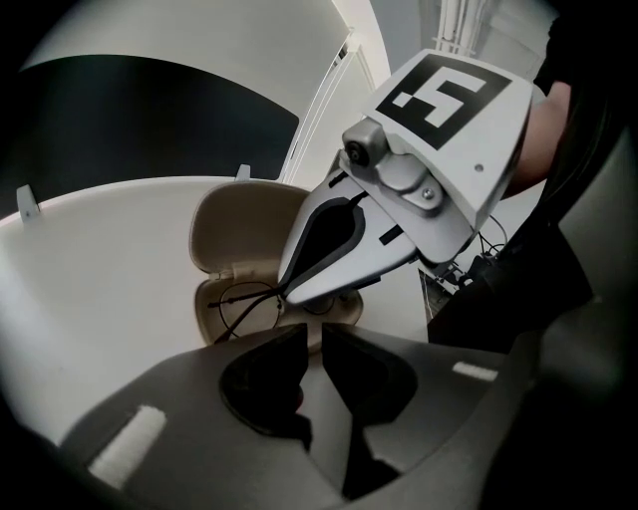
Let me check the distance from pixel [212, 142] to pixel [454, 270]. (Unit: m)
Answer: 3.448 m
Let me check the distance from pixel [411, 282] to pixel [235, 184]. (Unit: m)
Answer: 0.412 m
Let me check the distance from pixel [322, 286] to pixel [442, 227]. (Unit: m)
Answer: 0.092 m
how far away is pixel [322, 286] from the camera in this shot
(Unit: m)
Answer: 0.112 m
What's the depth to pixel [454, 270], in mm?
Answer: 2211 mm
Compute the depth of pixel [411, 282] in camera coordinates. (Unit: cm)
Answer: 34.7 cm
